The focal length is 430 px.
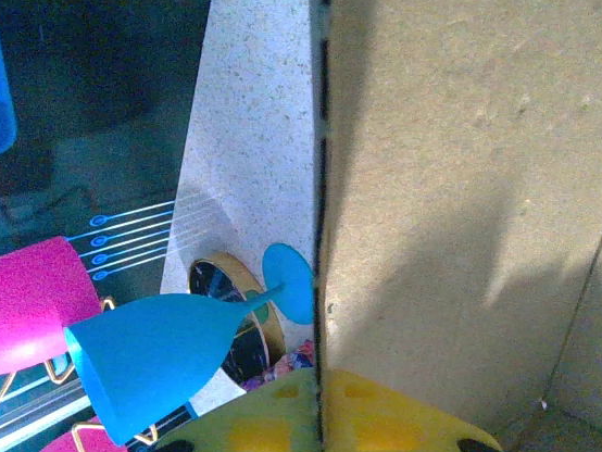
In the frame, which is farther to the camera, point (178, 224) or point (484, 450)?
point (178, 224)

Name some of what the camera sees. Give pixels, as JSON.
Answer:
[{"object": "wall", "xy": [458, 189]}]

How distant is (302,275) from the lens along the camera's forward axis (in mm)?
346

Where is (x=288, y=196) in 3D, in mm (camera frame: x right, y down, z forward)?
(-9, -23, 332)

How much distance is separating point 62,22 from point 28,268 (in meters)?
0.16

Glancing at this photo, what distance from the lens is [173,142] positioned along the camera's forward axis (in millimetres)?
427

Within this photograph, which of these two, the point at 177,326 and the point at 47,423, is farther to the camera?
the point at 47,423

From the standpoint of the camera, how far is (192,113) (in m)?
0.41

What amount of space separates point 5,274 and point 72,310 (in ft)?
0.15

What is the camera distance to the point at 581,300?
195mm

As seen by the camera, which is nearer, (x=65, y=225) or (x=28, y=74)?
(x=28, y=74)

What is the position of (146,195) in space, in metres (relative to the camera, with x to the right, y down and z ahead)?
(-0.166, -0.033, 0.464)

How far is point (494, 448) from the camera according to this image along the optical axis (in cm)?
6.0

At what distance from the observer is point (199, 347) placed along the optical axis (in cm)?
28.4

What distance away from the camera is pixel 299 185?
12.51 inches

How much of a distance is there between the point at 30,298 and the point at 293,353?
19.0cm

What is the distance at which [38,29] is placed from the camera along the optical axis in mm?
279

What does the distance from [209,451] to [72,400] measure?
77.7 cm
